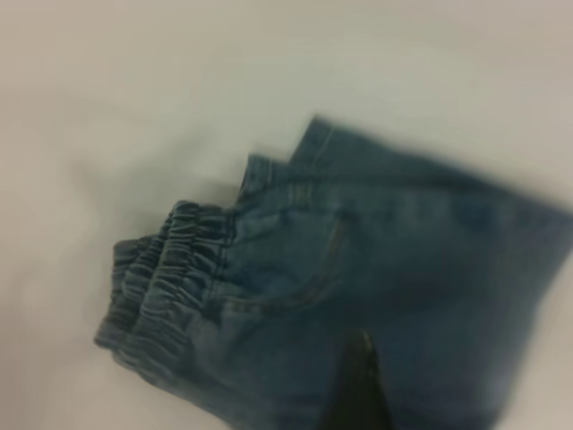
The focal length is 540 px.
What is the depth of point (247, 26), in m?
0.423
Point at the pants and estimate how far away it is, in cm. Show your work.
Position in the image: (376, 279)
Opposite edges: (161, 228), (516, 365)
Span in pixels = sqrt((516 - 161)^2 + (365 - 228)^2) = 381 px
Actual span ≈ 27.6 cm
Distance from the camera = focal length * actual span / span in pixels = 540 * 27.6 / 381 = 39.1 cm
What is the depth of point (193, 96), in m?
0.423
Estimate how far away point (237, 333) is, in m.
0.396
